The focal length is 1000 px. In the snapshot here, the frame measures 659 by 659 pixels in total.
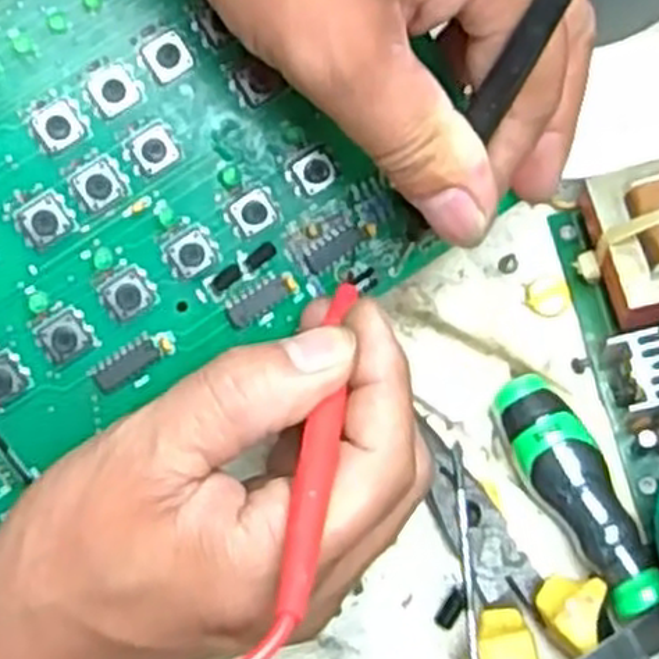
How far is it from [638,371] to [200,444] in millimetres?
140

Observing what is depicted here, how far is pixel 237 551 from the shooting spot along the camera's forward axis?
0.235m

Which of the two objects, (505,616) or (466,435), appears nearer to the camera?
(505,616)

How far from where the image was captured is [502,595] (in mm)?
297

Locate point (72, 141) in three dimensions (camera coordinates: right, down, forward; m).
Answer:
(-0.071, -0.052, 0.279)

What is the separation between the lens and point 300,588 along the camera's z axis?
22.1cm

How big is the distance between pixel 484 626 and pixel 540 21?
0.167 metres

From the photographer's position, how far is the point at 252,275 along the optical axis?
0.296 metres

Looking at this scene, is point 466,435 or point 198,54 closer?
point 198,54

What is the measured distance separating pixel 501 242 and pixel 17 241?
0.162 metres

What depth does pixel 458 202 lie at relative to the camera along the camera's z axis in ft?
0.823

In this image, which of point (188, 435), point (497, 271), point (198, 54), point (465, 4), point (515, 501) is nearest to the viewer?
point (465, 4)

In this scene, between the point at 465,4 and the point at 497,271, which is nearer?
the point at 465,4

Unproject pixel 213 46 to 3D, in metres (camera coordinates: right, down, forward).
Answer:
(-0.033, -0.080, 0.284)

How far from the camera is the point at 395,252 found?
305 mm

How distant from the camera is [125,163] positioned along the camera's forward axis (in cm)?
28.4

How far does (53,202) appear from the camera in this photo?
280 mm

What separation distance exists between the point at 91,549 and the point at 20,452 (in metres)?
0.061

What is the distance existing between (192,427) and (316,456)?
32 mm

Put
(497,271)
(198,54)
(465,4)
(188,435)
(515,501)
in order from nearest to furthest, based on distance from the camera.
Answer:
(465,4) < (188,435) < (198,54) < (515,501) < (497,271)

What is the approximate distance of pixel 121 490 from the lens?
24.5cm

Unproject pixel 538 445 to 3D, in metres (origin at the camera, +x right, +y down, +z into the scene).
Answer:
(0.063, 0.035, 0.304)

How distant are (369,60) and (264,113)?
72 mm
